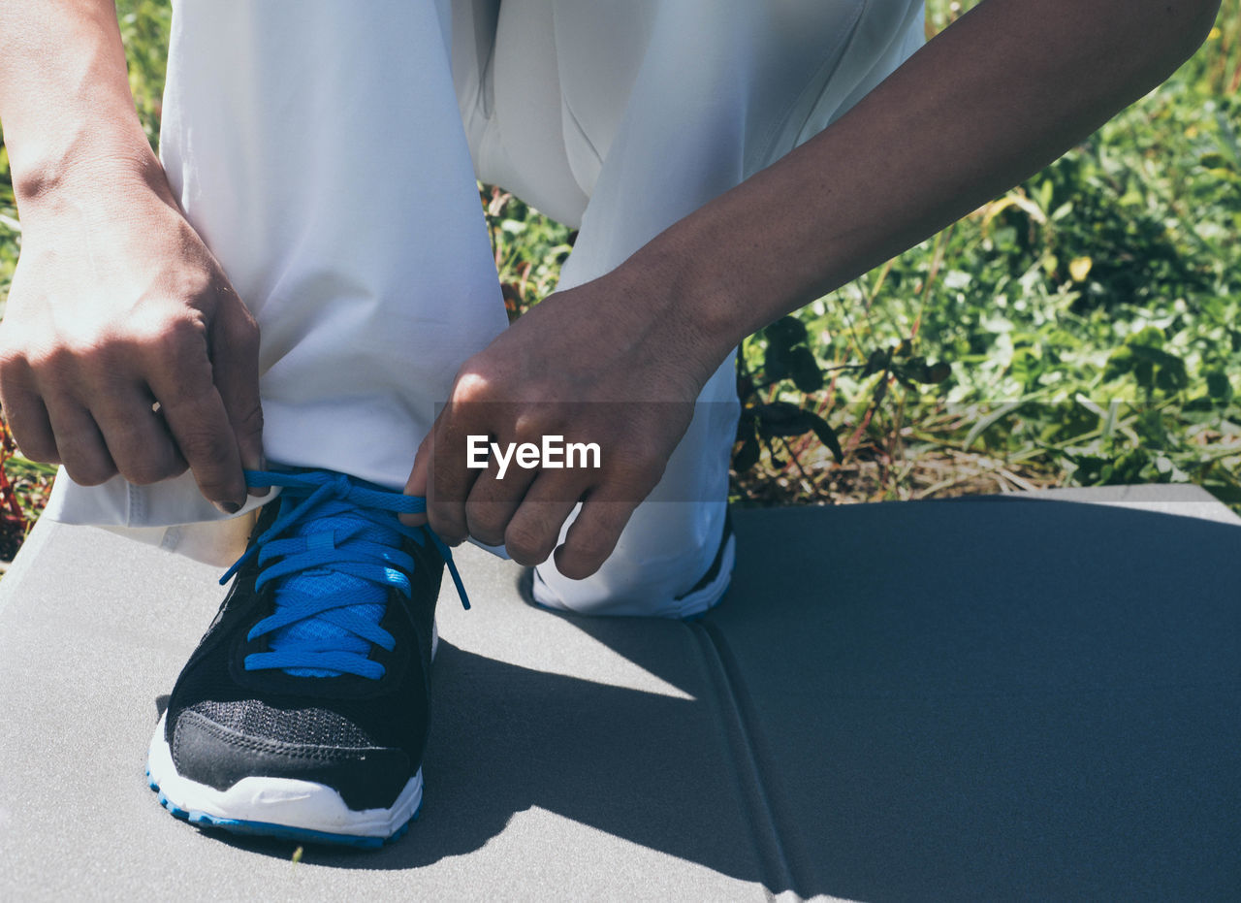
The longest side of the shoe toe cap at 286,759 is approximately 8.8 centimeters.
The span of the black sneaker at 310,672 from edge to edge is 9.0 centimeters.
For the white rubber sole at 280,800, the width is 9.8 centimeters.
